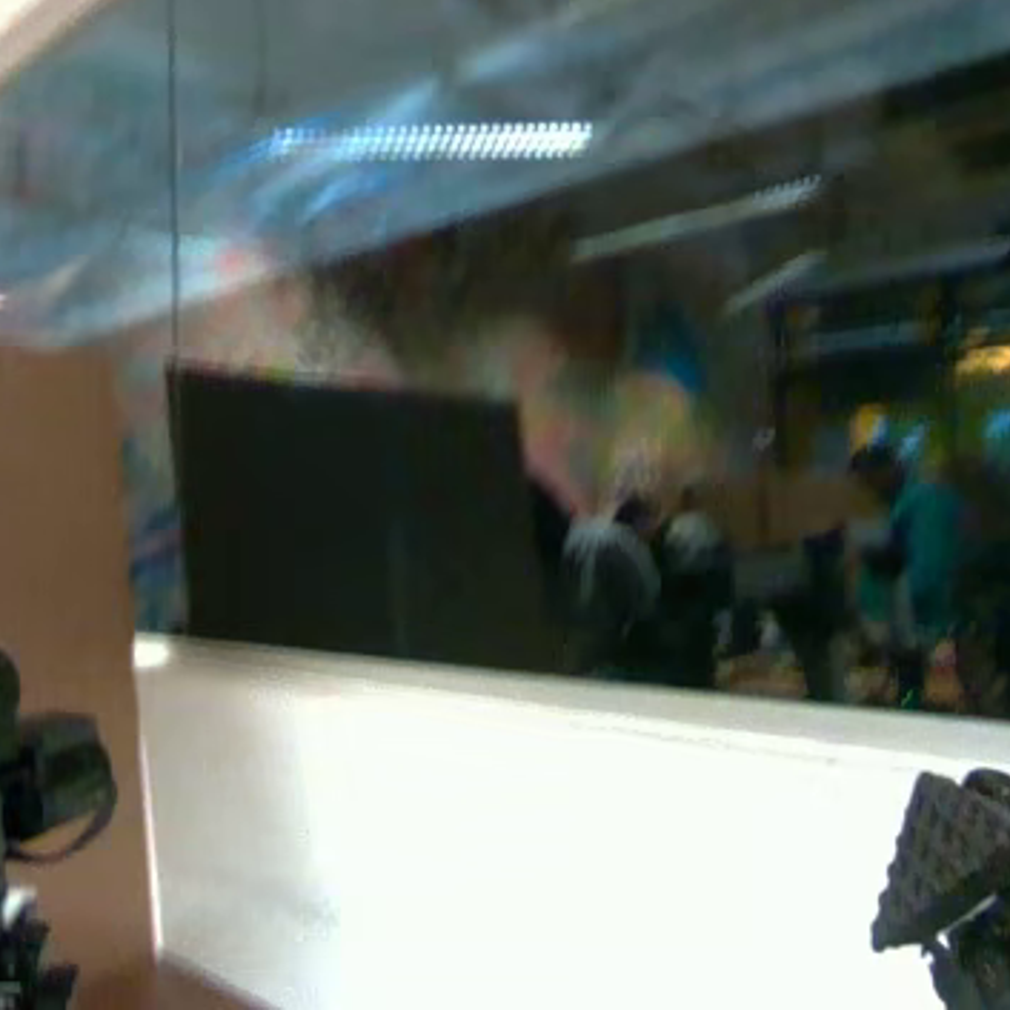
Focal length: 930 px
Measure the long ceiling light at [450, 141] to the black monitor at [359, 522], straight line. ~34.7 in
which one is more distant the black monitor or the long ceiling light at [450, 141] the long ceiling light
